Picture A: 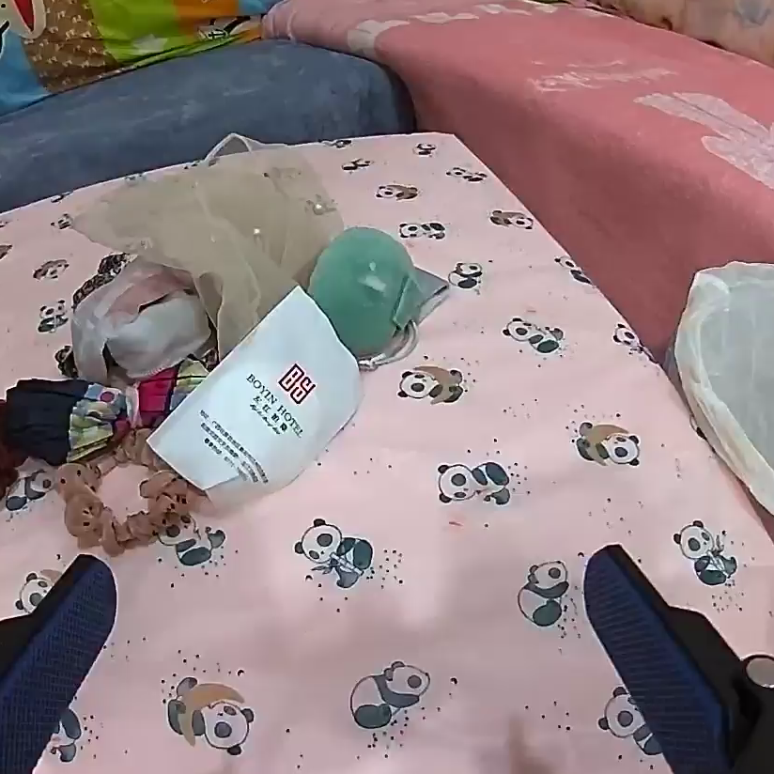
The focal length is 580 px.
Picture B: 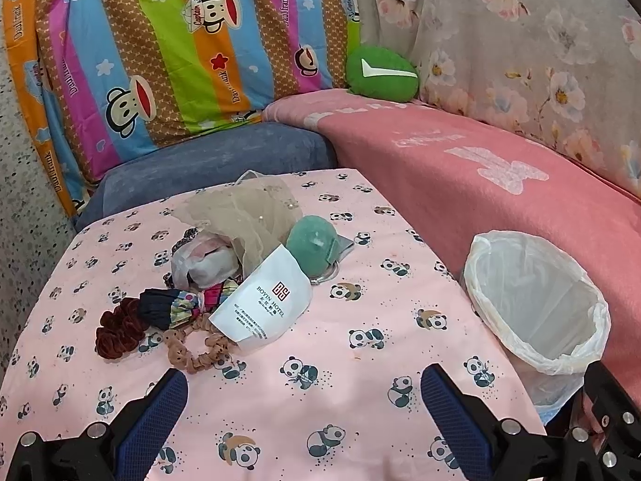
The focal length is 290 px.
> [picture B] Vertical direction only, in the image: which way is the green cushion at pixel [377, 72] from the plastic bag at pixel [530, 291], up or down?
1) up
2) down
1)
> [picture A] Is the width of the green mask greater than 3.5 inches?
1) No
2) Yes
1)
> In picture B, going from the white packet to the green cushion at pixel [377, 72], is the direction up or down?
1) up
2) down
1)
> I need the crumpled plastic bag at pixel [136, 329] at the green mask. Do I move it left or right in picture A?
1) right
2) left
1)
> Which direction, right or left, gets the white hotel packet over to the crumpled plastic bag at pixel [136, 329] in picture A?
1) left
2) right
1)
